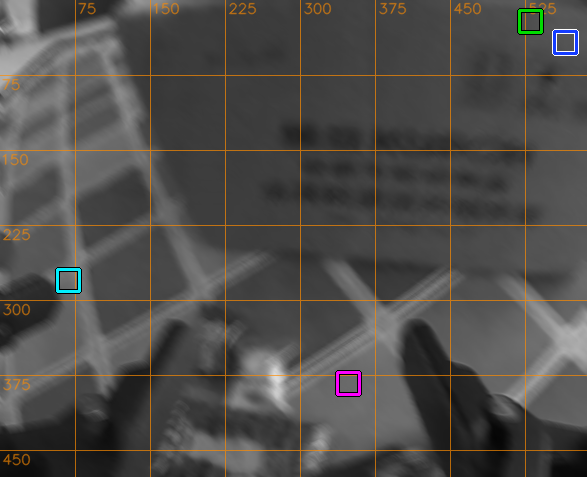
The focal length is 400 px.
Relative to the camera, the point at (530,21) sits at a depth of 0.095 m.
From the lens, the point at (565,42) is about 0.096 m away.
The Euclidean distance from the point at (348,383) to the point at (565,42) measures 0.171 m.
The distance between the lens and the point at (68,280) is 0.250 m.
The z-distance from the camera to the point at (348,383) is 0.185 m.
